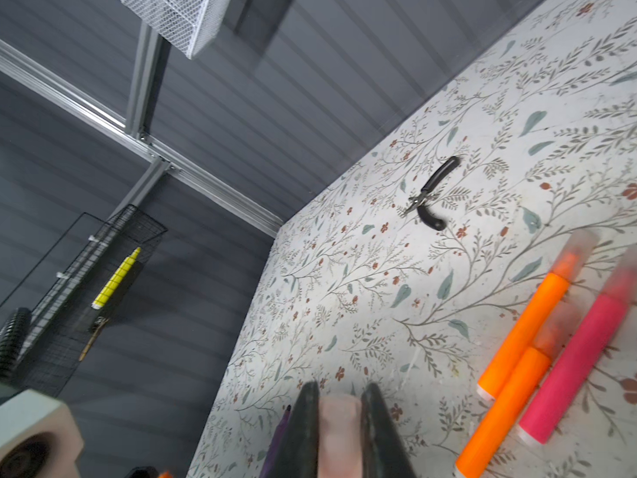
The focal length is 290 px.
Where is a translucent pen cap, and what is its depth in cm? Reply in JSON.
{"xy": [581, 242], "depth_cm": 20.9}
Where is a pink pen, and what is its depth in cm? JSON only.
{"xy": [631, 275], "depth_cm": 17.6}
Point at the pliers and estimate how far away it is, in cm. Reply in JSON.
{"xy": [416, 201], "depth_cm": 39.5}
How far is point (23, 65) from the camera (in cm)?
68.2
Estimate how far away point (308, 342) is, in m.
0.461
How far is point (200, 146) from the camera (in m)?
0.799
